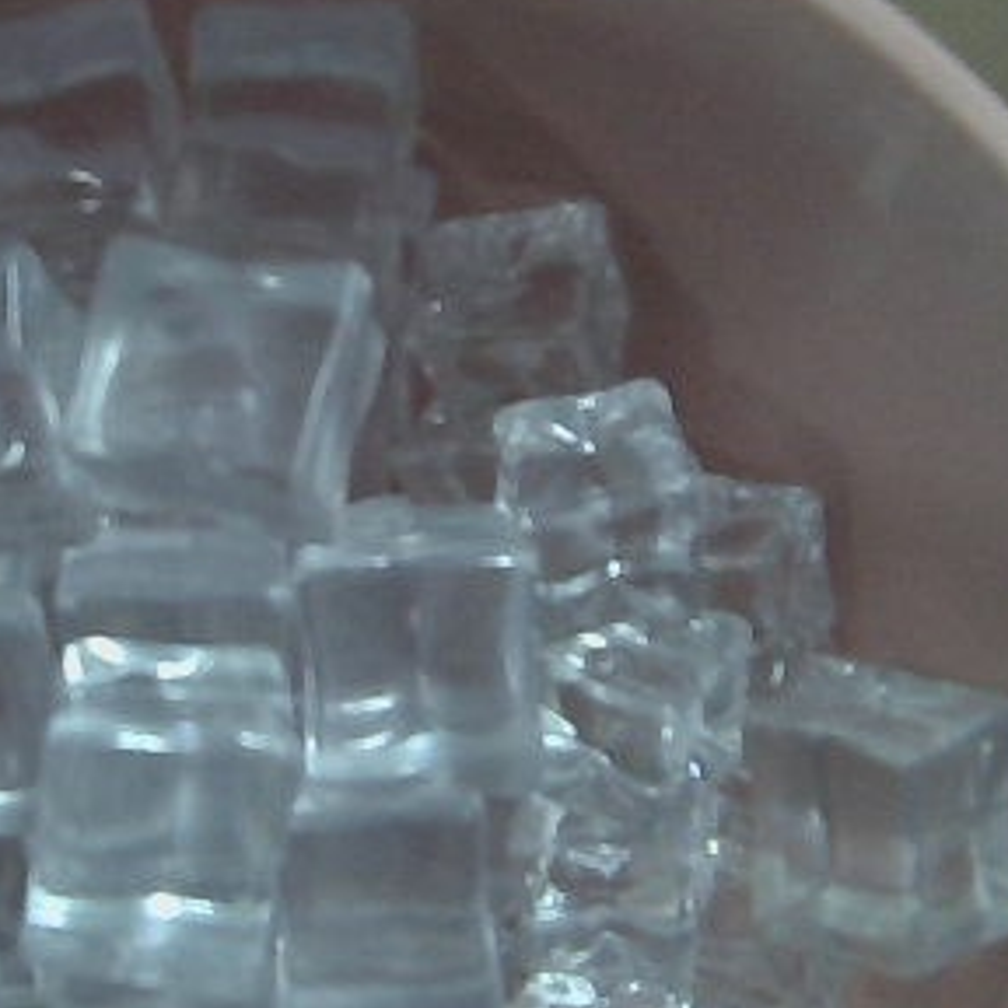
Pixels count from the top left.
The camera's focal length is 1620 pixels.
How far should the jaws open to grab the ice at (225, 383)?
Probably around 2.6 cm.
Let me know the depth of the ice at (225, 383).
Looks like 14.4 cm.
